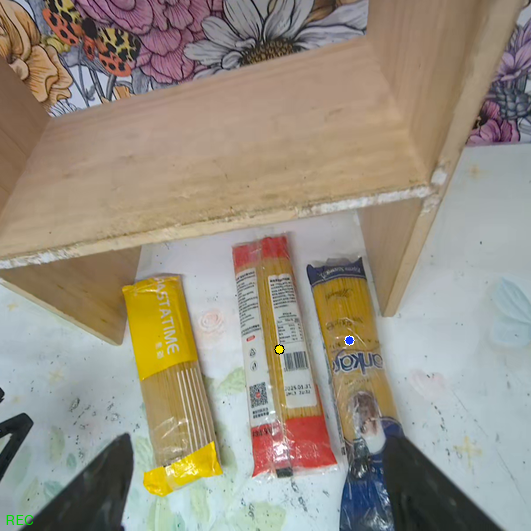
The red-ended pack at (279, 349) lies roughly 26.8 cm from the fingertips.
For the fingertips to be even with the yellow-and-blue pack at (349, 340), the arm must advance 21.6 cm.
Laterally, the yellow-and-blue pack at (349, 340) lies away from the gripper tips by 10.9 cm right.
